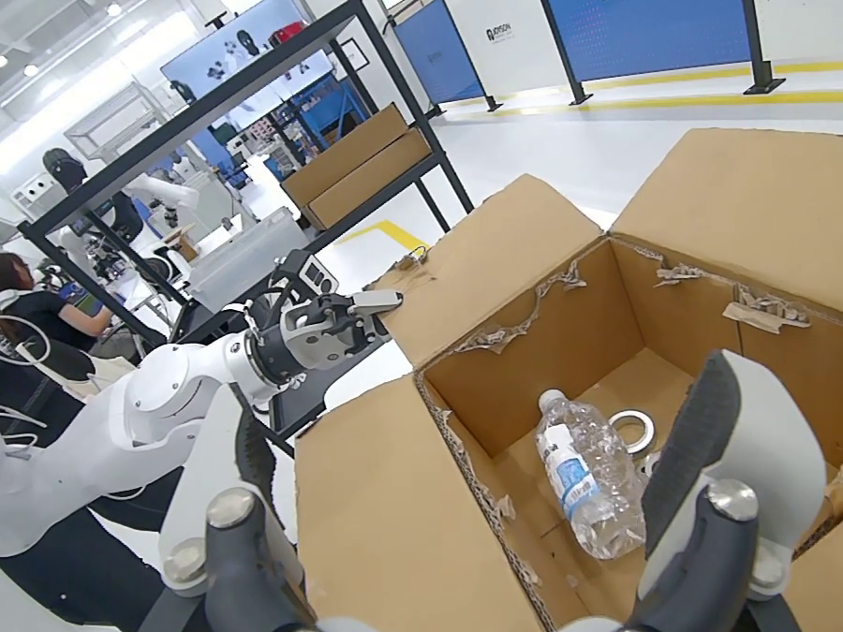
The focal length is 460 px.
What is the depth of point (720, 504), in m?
0.07
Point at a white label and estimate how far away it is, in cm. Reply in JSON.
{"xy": [570, 479], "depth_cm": 37.5}
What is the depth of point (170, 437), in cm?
43.4
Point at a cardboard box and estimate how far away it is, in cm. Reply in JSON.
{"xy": [404, 153], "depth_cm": 97.1}
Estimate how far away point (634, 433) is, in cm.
43.6
